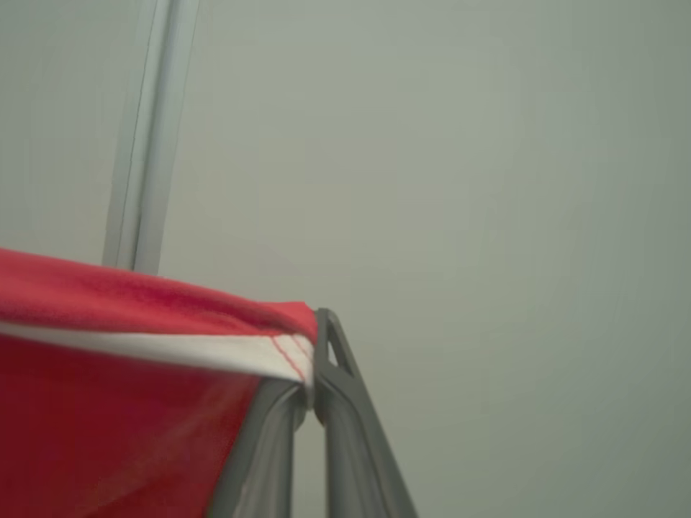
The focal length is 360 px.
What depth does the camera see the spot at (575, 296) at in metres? 0.488 meters
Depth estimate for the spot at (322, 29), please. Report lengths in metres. 0.433 meters
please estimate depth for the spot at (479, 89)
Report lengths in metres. 0.463 meters
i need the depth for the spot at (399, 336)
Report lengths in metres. 0.452 meters
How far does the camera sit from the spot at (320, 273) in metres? 0.437 meters
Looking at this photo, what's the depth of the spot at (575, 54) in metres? 0.480 meters
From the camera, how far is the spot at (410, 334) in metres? 0.454 meters
